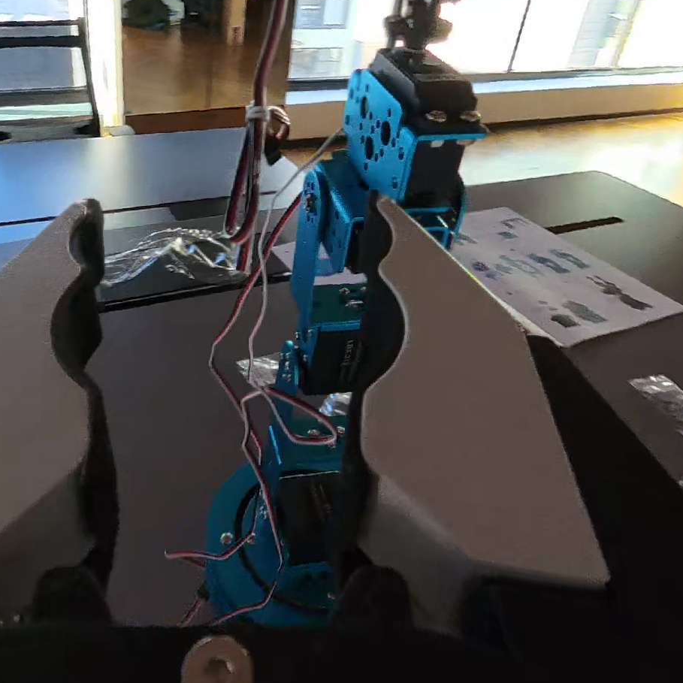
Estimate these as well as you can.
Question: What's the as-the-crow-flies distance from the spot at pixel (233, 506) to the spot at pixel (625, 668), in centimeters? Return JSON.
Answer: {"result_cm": 32.4}

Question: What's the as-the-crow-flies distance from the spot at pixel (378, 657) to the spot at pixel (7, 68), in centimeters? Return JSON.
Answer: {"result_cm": 260.2}

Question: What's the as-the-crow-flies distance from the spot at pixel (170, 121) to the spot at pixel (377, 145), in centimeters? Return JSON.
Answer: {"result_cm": 315.5}

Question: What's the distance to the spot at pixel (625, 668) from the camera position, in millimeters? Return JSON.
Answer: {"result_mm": 64}

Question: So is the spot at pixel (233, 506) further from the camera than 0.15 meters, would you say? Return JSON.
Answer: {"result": true}

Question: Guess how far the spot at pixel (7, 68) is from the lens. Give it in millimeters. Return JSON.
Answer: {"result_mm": 2021}

